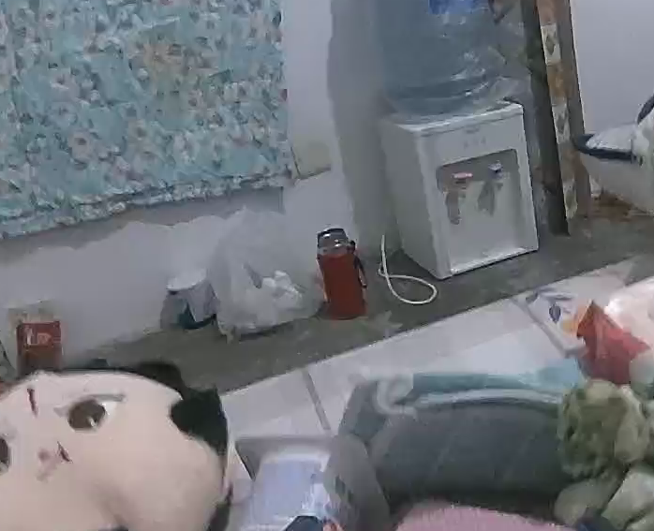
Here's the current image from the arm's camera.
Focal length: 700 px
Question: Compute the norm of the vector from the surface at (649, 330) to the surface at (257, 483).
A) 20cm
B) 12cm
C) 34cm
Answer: A)

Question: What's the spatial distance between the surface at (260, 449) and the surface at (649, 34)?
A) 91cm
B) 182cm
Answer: B)

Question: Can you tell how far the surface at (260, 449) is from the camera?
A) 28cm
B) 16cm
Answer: A)

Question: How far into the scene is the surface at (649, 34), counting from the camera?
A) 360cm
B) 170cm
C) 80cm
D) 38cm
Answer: B)

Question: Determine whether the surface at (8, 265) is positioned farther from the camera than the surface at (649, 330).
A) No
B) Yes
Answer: B)

